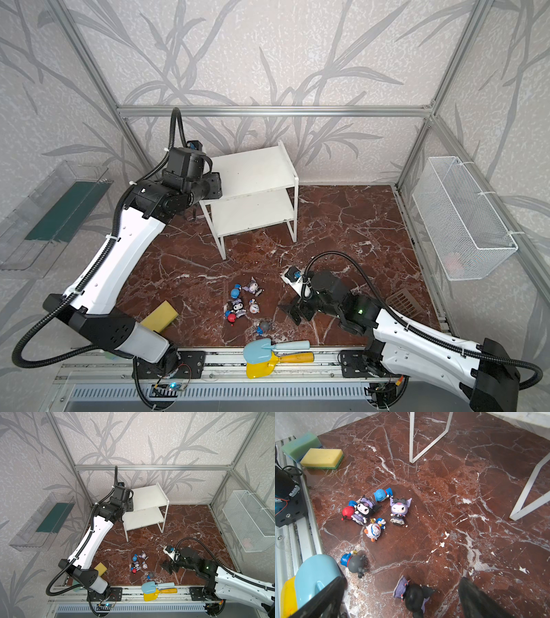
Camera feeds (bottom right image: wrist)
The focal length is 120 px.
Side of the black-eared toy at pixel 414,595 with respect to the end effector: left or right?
right
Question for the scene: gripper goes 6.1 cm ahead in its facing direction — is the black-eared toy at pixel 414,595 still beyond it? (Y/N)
N
